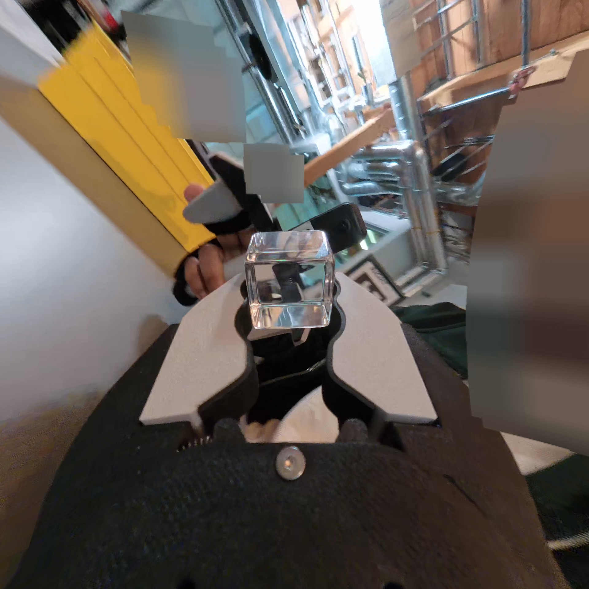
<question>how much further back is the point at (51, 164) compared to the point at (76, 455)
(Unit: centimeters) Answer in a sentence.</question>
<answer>The depth offset of the point at (51, 164) relative to the point at (76, 455) is 17.2 cm.</answer>
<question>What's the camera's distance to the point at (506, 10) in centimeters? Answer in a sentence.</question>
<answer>From where the picture was taken, the point at (506, 10) is about 197.1 cm away.</answer>
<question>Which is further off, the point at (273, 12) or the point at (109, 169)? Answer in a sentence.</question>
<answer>Given the point at (273, 12) and the point at (109, 169), the farther one from the lens is the point at (273, 12).</answer>
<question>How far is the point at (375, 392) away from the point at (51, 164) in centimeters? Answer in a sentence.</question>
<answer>Between the point at (375, 392) and the point at (51, 164), the distance is 32.7 cm.</answer>
